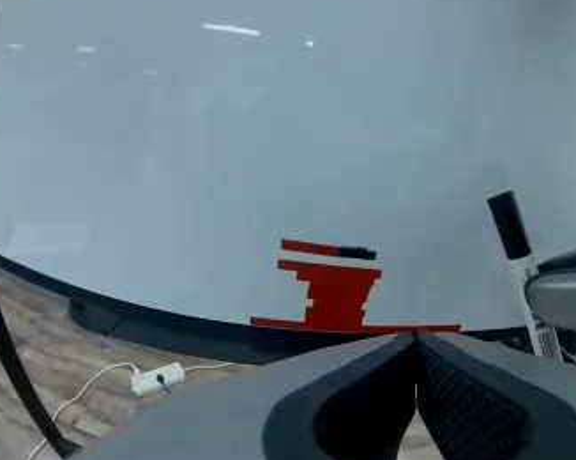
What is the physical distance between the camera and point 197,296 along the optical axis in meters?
0.300

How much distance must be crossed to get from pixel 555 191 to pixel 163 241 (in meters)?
0.452

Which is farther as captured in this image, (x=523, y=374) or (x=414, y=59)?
(x=414, y=59)

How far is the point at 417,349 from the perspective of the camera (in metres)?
0.091

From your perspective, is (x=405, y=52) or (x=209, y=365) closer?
(x=405, y=52)

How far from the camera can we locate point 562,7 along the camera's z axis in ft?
0.439

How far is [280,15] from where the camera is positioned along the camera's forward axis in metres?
0.206

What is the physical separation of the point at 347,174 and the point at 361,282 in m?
0.115

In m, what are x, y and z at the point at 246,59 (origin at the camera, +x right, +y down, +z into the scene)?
(-0.047, -0.147, 0.223)

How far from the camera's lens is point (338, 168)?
241 mm

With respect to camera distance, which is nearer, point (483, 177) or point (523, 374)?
point (523, 374)

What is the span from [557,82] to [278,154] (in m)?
0.329

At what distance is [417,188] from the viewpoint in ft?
0.774

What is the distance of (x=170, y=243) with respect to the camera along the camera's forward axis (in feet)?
0.935

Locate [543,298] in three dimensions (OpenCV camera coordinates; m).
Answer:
(0.124, 0.041, 0.093)

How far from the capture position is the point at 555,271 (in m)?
0.095

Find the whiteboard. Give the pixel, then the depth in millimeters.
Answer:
[327, 13], 199 millimeters

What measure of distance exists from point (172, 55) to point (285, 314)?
273 millimetres
